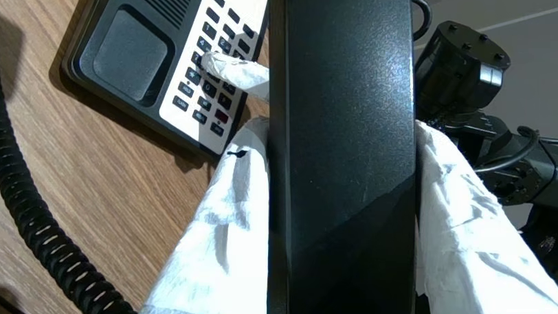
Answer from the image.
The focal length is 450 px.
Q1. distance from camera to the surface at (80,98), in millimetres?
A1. 326 mm.

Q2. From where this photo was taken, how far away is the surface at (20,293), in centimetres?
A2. 27.3 cm.

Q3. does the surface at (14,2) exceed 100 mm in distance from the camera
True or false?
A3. True.

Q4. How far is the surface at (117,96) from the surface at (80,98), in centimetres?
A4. 3.0 cm.

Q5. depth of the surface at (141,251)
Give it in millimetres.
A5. 349 mm.

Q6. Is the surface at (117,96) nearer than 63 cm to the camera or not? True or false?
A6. True.

